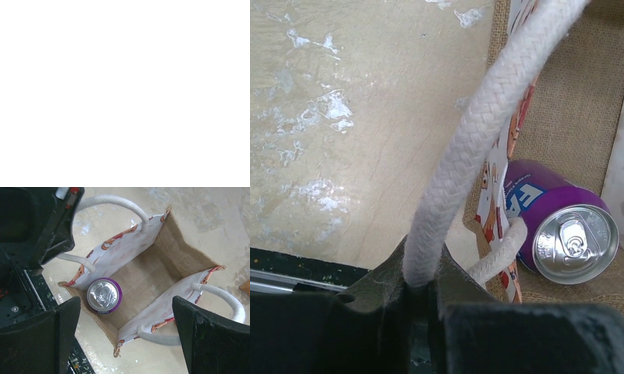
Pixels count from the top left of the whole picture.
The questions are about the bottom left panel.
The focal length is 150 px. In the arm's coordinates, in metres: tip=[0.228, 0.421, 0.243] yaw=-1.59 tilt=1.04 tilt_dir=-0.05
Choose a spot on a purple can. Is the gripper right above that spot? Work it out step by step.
Purple can: pixel (104, 295)
Where the gripper would land: (122, 302)
Offset right in the image ≈ -0.032 m
Offset up in the image ≈ 0.009 m
Image right, in the arm's axes = (cos(yaw), sin(yaw)) = (cos(-1.59), sin(-1.59)) = (-0.019, -1.000)
Image up, in the arm's axes = (-sin(yaw), cos(yaw)) = (1.000, -0.019)
Move = offset right * image right + offset up * image up = -0.032 * (-0.019, -1.000) + 0.009 * (1.000, -0.019) = (0.010, 0.032) m
New position = tip + move = (0.228, 0.421) + (0.010, 0.032) = (0.238, 0.453) m
Length of the move = sqrt(0.010^2 + 0.032^2) = 0.034 m
Lined up (within 0.02 m)? 0.034 >= 0.02, so no
